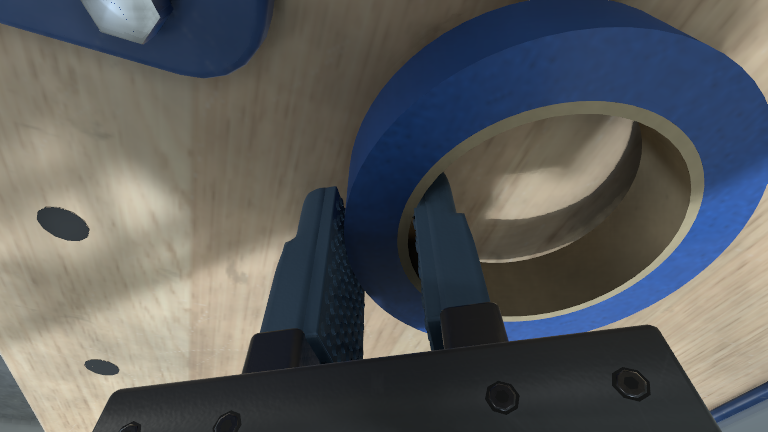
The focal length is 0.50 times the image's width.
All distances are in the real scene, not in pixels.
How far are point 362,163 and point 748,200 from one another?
10.2cm

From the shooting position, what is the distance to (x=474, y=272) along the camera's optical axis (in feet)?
0.276

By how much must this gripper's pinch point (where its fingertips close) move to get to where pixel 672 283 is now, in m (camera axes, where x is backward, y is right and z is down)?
(0.005, 0.092, 0.019)

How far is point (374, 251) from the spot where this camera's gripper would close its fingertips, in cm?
1.8

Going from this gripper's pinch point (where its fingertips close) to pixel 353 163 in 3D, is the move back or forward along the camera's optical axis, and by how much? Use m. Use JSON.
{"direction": "back", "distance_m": 0.022}

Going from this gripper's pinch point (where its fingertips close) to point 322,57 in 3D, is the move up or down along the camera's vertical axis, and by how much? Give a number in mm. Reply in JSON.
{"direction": "up", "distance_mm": 50}

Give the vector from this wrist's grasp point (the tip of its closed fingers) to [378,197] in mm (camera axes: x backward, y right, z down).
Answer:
(29, -2, -7)

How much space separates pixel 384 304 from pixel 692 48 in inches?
4.04

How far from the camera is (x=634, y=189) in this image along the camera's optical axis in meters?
0.130

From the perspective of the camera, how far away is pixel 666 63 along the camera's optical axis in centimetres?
8.0

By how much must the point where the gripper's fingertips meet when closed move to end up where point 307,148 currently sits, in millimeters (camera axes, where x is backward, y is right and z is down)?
(-7, -27, -26)

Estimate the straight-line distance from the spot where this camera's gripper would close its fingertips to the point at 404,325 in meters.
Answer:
0.097

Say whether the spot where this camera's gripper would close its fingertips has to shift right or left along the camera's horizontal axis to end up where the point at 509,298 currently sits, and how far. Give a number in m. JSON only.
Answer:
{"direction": "right", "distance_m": 0.045}

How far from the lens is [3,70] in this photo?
120 mm

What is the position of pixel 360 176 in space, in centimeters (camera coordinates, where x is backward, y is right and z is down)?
(-9.8, -0.6, -1.0)

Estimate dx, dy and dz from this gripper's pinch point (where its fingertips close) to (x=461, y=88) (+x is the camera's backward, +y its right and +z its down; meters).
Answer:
(0.048, 0.016, -0.029)

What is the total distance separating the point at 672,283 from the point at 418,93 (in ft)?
0.346

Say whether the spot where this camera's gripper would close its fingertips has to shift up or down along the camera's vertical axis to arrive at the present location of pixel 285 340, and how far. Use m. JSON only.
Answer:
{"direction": "down", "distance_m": 0.022}

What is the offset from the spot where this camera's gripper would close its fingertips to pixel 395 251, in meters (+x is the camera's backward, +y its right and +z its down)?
(0.016, 0.003, 0.008)

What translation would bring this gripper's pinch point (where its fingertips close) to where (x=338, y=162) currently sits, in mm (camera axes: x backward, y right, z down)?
(-11, -17, -22)
